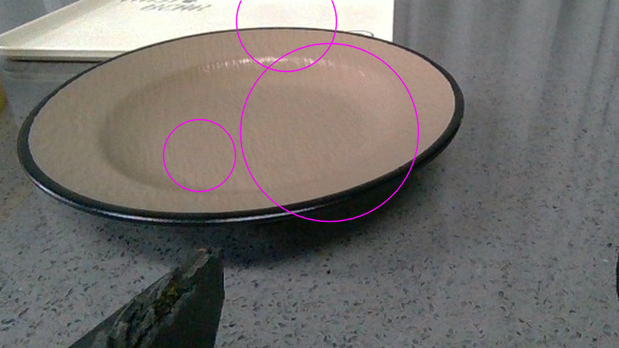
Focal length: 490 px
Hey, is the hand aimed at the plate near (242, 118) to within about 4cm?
No
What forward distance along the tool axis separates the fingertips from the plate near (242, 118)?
Around 19.8cm
